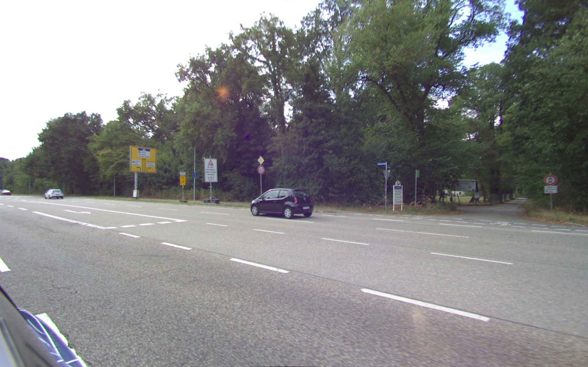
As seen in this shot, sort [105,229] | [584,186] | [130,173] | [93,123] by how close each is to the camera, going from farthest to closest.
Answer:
[93,123] → [130,173] → [584,186] → [105,229]

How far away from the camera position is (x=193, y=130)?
3265 centimetres

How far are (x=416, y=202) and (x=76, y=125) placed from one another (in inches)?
2791

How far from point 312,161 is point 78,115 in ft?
225

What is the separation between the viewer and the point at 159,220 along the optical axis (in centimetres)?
1410

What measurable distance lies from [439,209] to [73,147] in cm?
6980

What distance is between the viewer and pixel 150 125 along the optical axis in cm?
6058

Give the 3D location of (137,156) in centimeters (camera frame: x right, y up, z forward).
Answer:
(-1866, 314, 3755)

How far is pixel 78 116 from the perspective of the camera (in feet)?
220

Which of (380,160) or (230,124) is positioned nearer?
(380,160)

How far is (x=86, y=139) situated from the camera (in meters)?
63.1

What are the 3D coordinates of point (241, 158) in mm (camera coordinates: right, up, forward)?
(-5386, 2558, 34251)

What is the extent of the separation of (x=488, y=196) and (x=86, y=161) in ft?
263

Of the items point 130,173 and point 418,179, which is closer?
point 418,179

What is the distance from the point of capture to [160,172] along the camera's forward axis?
42.5m

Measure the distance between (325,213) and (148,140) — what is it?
47.4m

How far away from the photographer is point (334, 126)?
82.8 ft

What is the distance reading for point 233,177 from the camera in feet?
105

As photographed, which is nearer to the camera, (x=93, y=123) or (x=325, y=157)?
(x=325, y=157)

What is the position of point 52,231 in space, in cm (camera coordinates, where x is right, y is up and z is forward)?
(-872, -175, 1126)

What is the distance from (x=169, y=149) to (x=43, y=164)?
3273 cm

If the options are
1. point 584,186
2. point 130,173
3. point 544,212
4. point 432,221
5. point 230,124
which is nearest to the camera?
point 432,221

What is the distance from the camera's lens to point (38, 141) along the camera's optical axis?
65.9 meters
